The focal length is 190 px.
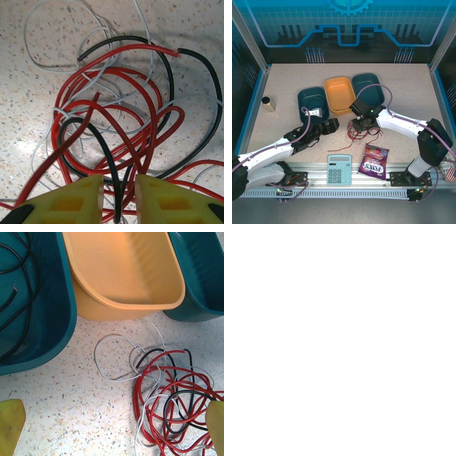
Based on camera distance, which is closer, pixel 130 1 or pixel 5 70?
pixel 130 1

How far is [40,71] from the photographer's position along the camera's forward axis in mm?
164

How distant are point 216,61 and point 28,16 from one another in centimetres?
15.4

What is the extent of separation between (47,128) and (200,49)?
0.14 m

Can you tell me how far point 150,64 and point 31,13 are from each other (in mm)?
106

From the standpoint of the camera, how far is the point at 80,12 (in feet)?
0.50

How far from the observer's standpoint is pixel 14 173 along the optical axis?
18.0cm

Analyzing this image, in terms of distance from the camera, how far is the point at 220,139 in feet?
0.50

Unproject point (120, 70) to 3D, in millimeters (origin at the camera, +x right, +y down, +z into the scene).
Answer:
(6, -32, 152)

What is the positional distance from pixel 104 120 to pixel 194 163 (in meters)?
0.08

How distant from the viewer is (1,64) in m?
0.17

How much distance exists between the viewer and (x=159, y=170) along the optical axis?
16.2cm

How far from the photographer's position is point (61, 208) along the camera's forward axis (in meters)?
0.07

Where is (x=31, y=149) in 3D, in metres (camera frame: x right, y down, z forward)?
(-0.072, 0.034, 0.175)

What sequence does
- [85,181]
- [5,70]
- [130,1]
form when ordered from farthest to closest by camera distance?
[5,70] → [130,1] → [85,181]

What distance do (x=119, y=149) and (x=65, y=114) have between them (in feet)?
0.17

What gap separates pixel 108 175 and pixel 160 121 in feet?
0.21

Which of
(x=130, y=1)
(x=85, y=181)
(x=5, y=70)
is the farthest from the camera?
(x=5, y=70)

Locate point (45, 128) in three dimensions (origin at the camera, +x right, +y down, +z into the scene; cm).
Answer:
(-5.8, 1.4, 17.0)

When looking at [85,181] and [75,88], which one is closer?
[85,181]

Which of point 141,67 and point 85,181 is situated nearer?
point 85,181

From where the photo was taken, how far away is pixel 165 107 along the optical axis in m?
0.15

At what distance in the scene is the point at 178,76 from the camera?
0.493 ft
